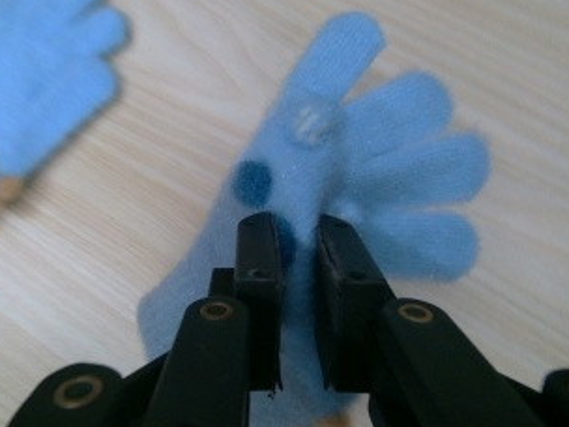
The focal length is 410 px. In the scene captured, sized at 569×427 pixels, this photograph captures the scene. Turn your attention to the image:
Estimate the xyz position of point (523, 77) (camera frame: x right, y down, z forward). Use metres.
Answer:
(0.101, -0.058, 0.181)

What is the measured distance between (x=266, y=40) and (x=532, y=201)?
13.0 centimetres

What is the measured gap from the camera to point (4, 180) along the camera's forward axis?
0.509ft

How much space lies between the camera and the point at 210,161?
0.171 m

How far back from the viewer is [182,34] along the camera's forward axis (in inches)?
7.10

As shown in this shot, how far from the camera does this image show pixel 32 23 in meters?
0.170

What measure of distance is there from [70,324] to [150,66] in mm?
116

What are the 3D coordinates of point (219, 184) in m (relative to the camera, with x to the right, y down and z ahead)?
(-0.027, -0.012, 0.170)

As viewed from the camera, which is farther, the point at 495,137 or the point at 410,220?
the point at 495,137

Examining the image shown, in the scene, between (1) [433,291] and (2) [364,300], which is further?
(1) [433,291]

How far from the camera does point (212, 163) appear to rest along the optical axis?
0.171 metres

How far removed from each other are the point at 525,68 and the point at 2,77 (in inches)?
8.76

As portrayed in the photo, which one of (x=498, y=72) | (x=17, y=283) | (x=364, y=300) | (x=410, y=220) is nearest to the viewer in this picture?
(x=364, y=300)

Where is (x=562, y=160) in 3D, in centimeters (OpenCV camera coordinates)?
(11.3, -2.2, 17.6)

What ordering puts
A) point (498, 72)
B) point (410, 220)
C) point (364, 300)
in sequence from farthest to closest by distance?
point (498, 72) → point (410, 220) → point (364, 300)

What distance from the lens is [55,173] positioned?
0.168 meters

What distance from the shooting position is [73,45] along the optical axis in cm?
17.0

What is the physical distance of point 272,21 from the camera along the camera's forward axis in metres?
0.182

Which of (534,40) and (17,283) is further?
(534,40)

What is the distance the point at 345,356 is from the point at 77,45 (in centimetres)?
17.3

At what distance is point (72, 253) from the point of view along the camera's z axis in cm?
16.3

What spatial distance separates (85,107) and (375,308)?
0.501 ft

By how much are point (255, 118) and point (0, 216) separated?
0.385 feet
